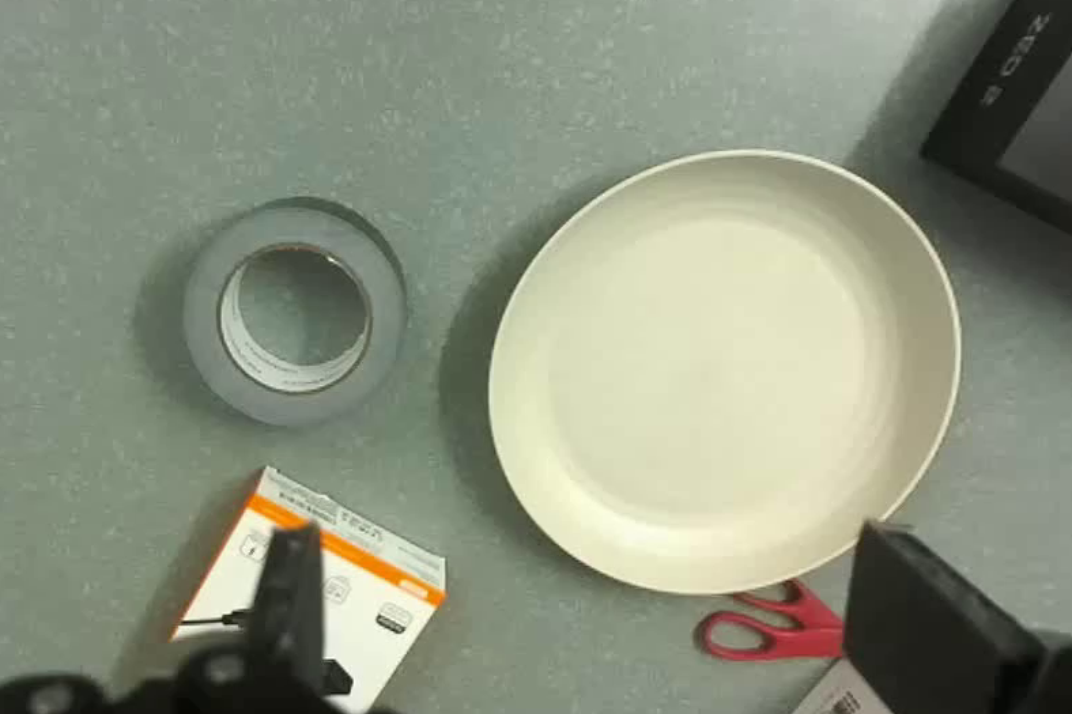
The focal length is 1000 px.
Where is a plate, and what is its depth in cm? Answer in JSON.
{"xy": [727, 366], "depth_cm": 56.9}
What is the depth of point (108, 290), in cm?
57.2
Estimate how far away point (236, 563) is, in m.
0.583
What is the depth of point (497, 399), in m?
0.553
